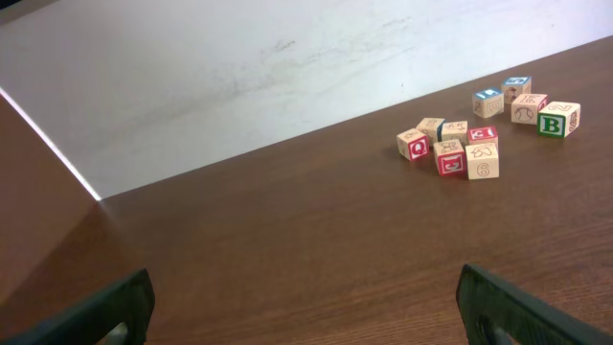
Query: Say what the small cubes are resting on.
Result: A dark brown wooden surface
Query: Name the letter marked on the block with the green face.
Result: The letter B
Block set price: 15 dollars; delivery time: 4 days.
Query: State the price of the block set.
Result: The block set costs 15 dollars.
Query: I'd like the distance from the camera to the tan block located at [484, 163].
Result: 341 millimetres
Query: What depth does the camera see point [184, 142] at?
Result: 643 millimetres
Query: Pick the nearer of point [293, 139] and point [357, 225].
Result: point [357, 225]
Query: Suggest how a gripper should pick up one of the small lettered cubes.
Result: Grip two opposite sides gently
